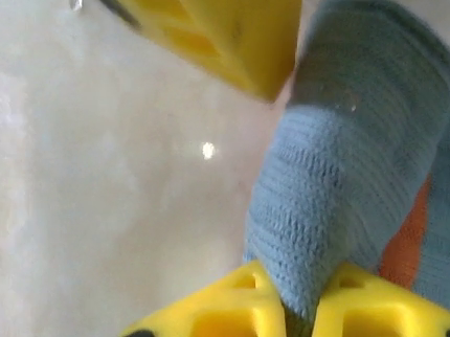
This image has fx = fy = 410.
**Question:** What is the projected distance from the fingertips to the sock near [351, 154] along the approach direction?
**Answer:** 0.3 in

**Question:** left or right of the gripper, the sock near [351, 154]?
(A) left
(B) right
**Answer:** (B)

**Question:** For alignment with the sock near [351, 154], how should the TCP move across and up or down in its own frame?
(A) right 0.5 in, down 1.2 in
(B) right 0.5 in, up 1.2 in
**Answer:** (B)

